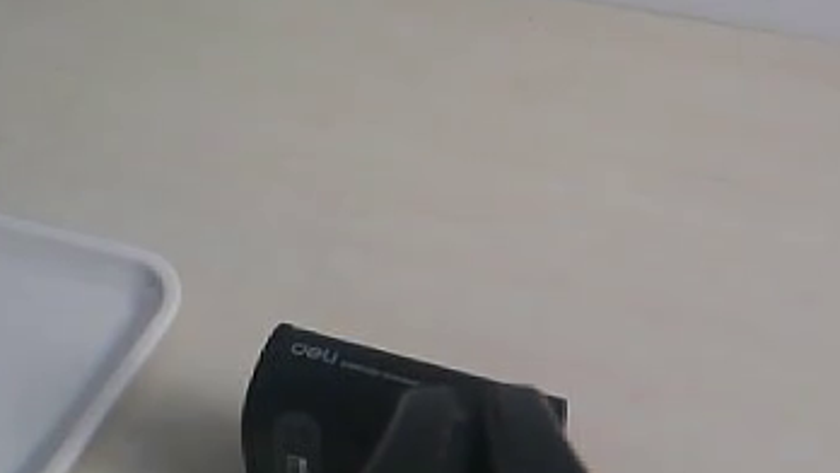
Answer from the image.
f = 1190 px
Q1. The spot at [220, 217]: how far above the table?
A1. 0.0 centimeters

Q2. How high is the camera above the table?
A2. 33.3 centimeters

